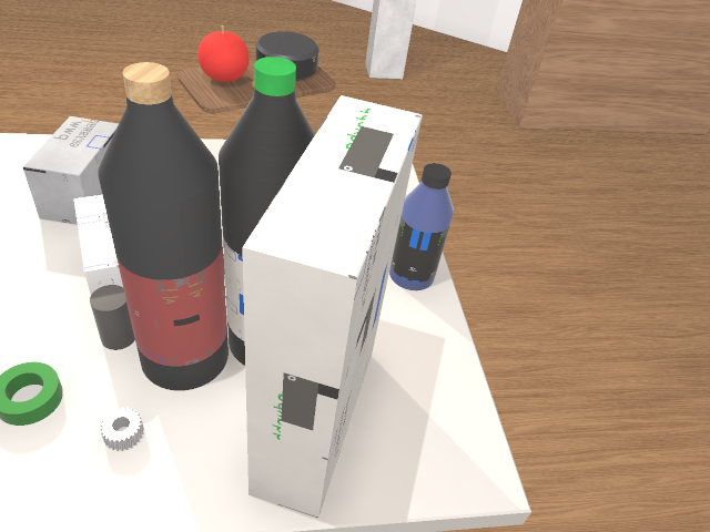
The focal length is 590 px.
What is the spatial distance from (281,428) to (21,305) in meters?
0.379

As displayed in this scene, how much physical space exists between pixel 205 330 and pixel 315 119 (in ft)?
5.853

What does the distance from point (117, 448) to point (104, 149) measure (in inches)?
15.21

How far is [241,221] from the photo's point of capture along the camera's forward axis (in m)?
0.480

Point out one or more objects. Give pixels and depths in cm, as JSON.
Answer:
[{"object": "box", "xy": [68, 167], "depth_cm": 69.1}, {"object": "gear", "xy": [118, 422], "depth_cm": 54.1}, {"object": "can", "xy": [291, 50], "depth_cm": 78.4}, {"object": "bottle", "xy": [423, 229], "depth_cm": 65.5}]

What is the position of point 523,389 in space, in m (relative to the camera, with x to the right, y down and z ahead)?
(0.402, 0.296, 1.418)

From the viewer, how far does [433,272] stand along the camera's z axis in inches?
27.94

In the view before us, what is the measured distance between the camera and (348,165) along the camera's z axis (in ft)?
1.250

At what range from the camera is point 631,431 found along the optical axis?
1365 millimetres

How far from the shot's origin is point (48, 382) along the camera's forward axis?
552mm

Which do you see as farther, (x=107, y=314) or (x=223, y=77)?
(x=223, y=77)

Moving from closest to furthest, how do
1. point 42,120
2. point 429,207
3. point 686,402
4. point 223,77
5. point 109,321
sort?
1. point 109,321
2. point 429,207
3. point 223,77
4. point 686,402
5. point 42,120

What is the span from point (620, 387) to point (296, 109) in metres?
1.295

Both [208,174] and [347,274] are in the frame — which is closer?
[347,274]

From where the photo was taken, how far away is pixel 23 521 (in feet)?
1.573

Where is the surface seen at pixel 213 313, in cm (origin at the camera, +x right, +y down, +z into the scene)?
(-12.8, 4.3, 53.6)

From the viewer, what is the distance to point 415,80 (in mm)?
2543

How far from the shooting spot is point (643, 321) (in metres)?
1.630
